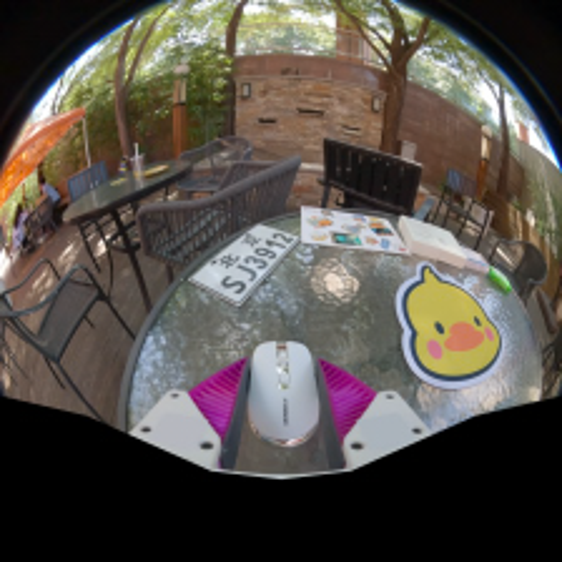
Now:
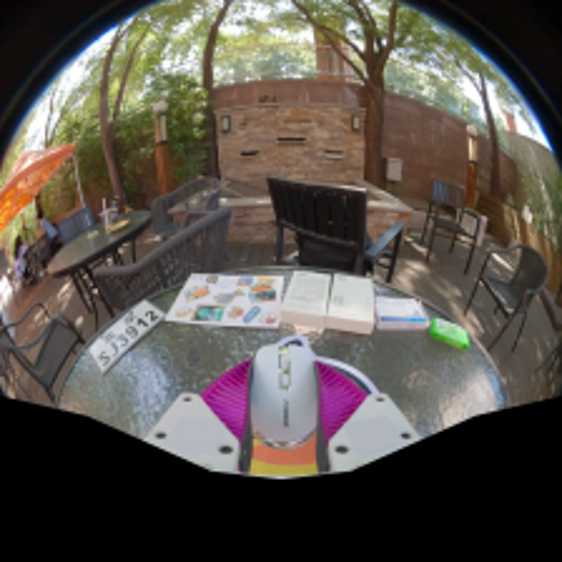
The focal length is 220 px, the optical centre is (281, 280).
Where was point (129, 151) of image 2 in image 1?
[142, 113]
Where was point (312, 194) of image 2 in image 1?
[371, 159]
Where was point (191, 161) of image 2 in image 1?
[209, 124]
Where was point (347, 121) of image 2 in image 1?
[367, 101]
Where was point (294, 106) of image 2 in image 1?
[317, 81]
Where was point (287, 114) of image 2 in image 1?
[309, 87]
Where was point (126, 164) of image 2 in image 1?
[139, 125]
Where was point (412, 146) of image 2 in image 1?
[427, 134]
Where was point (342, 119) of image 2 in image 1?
[363, 99]
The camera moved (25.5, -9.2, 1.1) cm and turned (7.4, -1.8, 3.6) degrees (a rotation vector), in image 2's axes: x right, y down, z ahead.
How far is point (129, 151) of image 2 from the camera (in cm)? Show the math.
Same point in image 1: (142, 113)
Lens distortion: too large to triangulate
Estimated depth ~ 271.5 cm
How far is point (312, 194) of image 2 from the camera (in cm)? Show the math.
Same point in image 1: (371, 159)
Lens distortion: too large to triangulate
Estimated depth ~ 79.0 cm
